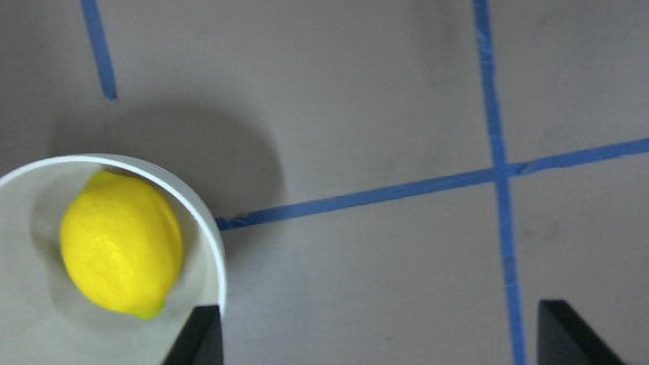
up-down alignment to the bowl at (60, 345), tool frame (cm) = down: 10
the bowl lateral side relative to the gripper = left
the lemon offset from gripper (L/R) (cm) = left: 14
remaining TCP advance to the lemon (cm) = 13
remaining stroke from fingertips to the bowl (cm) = 16
